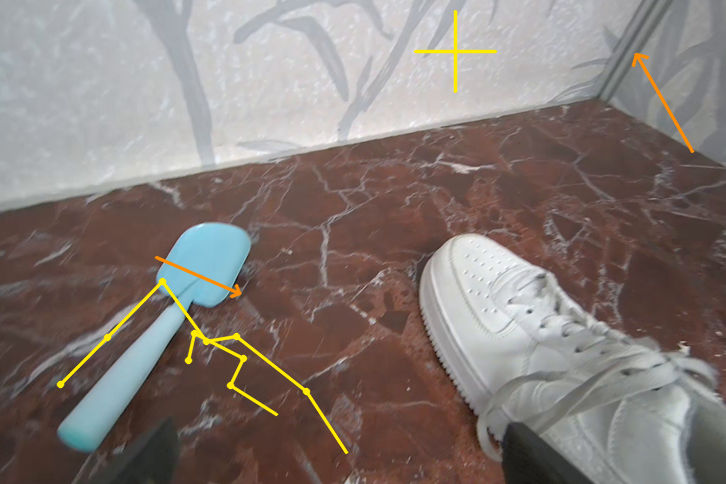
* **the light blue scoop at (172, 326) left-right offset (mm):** left by 132
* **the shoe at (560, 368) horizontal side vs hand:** right
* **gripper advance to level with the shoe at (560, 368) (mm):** 90
